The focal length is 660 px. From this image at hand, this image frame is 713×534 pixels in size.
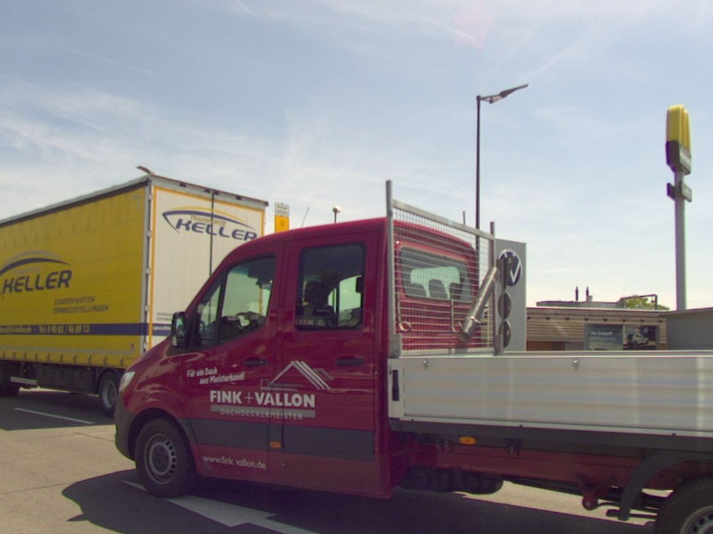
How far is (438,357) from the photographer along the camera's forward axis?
14.2 feet

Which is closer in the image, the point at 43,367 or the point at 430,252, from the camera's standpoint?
the point at 430,252

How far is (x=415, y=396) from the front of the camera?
438cm

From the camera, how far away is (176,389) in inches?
220

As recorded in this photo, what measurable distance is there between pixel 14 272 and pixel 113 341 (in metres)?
4.70

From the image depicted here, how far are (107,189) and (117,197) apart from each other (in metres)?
0.37

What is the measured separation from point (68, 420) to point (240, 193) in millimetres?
4849

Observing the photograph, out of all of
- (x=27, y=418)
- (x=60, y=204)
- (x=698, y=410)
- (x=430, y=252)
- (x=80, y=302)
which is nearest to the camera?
(x=698, y=410)

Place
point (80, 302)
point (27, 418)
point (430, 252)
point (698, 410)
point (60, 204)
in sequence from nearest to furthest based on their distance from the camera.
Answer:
point (698, 410) → point (430, 252) → point (27, 418) → point (80, 302) → point (60, 204)

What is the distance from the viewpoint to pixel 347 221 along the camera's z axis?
16.5 feet

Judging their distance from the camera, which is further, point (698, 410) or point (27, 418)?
point (27, 418)

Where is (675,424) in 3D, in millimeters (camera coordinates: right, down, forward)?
(1682, 814, 3533)

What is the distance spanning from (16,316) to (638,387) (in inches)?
537

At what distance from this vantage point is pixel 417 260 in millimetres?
4540

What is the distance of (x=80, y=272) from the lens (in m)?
12.2

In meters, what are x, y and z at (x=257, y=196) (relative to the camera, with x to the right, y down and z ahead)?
(-1.84, -1.26, 12.35)

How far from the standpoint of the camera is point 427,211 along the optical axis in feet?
15.2

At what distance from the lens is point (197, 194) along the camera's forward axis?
37.4ft

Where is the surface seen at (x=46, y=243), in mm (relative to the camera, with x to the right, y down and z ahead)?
(-6289, -476, 13331)

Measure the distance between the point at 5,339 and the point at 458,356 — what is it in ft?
42.7

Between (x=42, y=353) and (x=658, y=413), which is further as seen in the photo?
(x=42, y=353)

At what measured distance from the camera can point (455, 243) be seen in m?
4.31

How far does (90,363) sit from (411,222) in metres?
9.00
